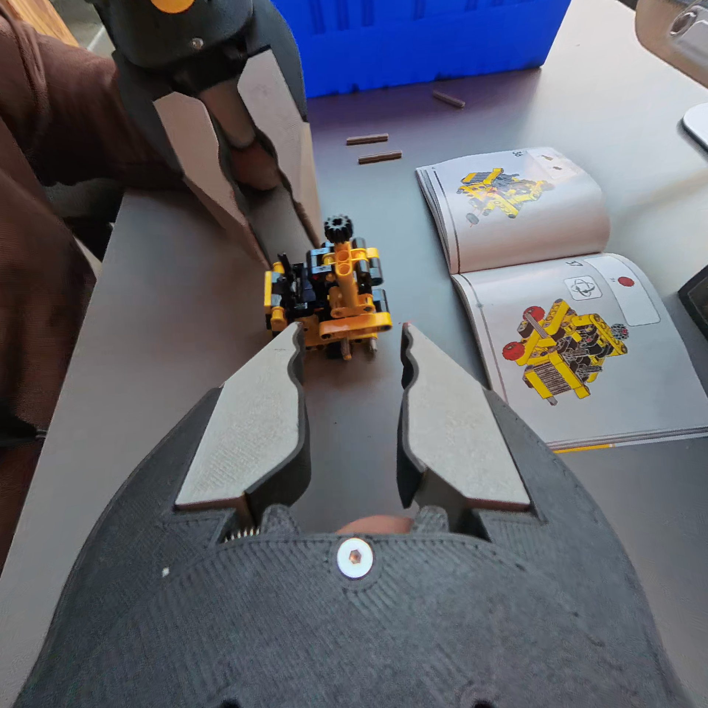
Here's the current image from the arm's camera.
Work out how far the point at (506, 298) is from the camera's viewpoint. 17.5cm
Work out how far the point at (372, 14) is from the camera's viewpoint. 27.0cm
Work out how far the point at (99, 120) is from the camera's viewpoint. 25.5cm
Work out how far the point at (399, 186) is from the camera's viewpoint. 25.2cm
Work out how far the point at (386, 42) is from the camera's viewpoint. 28.9cm
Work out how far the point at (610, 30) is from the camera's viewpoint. 33.0cm
